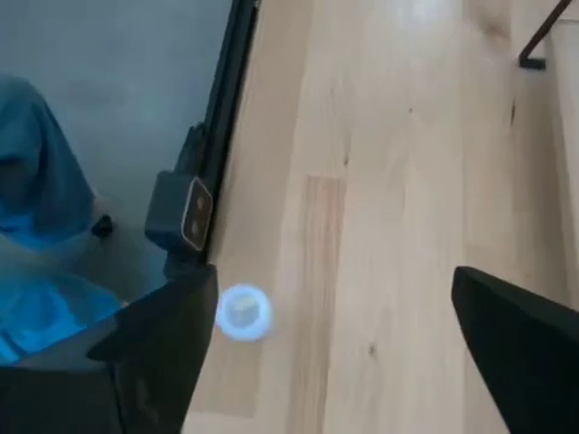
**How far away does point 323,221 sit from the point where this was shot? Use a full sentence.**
The z-distance from the camera to point 323,221 is 306mm.

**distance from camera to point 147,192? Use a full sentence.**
The camera sees point 147,192 at a depth of 1149mm.

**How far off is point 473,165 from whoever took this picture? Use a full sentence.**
Point 473,165 lies at roughly 318mm from the camera.

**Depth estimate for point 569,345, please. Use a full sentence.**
The range from the camera to point 569,345 is 65mm.

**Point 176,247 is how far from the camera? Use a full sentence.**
Point 176,247 has a depth from the camera of 267mm.

